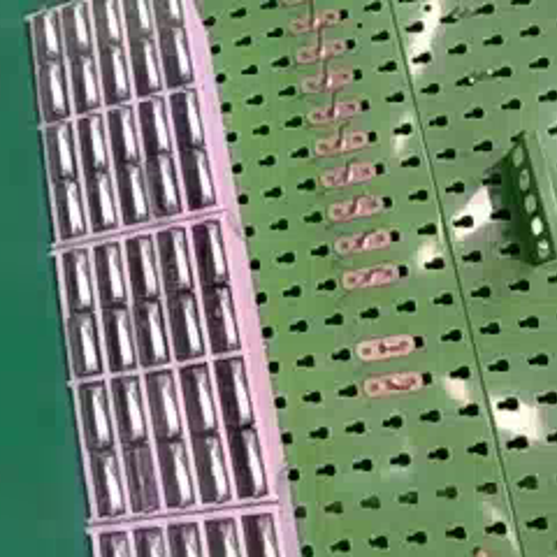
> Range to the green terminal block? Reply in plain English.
Maybe 64.0 cm.
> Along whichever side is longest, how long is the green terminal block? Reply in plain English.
It comes to about 16.0 cm.
